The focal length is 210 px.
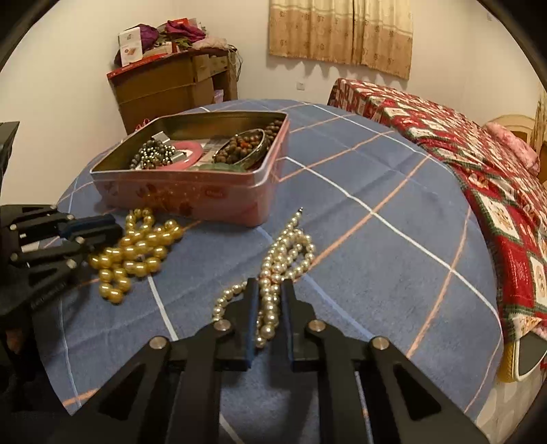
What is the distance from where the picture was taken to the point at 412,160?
228 millimetres

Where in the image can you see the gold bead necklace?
(137, 253)

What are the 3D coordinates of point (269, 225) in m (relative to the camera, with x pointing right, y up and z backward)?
(0.002, 0.006, -0.166)

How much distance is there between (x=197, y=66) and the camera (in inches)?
33.67

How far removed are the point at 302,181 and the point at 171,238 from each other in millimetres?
134

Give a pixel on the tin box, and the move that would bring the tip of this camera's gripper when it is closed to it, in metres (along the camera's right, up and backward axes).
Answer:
(178, 195), offset (-0.072, 0.067, -0.026)

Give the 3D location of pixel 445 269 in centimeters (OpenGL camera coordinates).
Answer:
(14.2, -2.9, -12.1)

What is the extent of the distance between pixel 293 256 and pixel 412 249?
0.324ft

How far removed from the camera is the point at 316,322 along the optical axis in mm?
76

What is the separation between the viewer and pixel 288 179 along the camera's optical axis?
0.208 metres

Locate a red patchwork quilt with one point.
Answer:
(479, 164)

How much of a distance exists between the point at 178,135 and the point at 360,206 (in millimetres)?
272

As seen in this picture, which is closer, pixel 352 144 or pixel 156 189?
pixel 156 189

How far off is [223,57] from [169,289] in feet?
6.238

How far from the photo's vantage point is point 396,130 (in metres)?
0.456

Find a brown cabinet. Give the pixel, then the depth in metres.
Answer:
(171,89), 0.908 metres

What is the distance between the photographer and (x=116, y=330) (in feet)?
0.339

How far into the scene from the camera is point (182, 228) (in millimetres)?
166

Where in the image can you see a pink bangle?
(191, 150)

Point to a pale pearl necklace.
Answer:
(287, 253)

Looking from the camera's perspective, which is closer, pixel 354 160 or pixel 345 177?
pixel 345 177

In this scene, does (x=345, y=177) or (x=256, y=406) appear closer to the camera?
(x=256, y=406)

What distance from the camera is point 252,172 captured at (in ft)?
0.433
